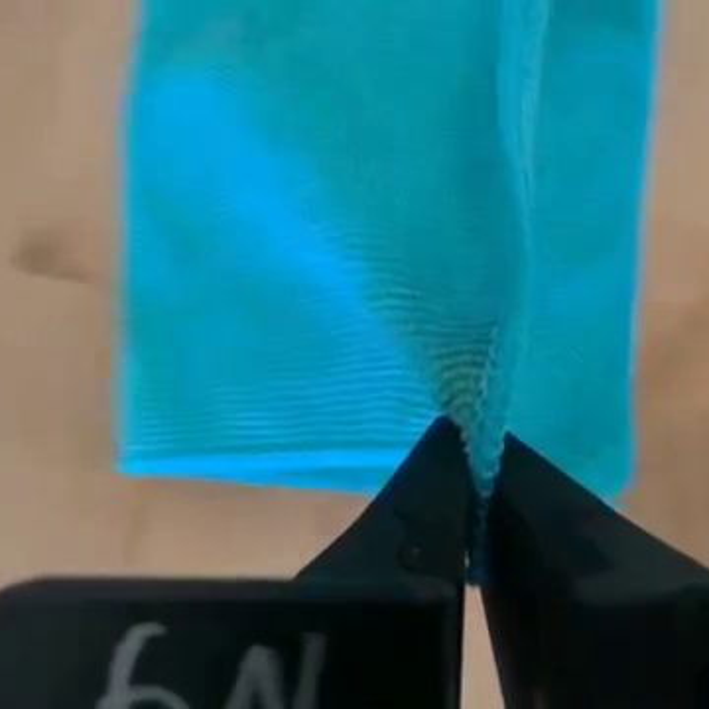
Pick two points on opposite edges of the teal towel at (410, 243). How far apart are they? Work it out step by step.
Real size ≈ 15.4 cm
Edges: (126, 237), (638, 249)
Apparent size = √((638 - 126)² + (249 - 237)²) = 512 px
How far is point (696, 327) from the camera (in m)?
0.212
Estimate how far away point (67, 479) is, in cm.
17.4
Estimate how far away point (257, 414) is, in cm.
17.4
